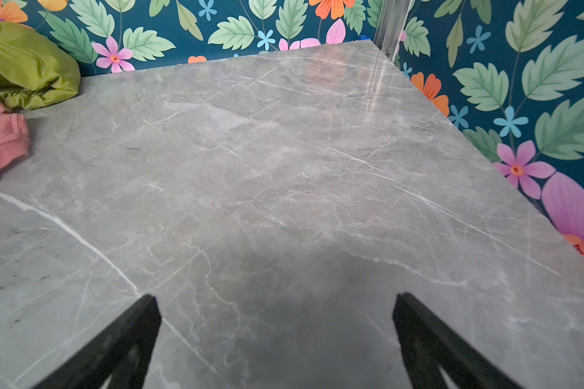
> Forward distance along the gripper's axis, fingertips to the olive-green cloth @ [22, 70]?
25.7 centimeters.
> To get the tool pointing straight at the olive-green cloth, which way do I go and by how much?
Left 31.0 centimeters; up 5.8 centimeters.
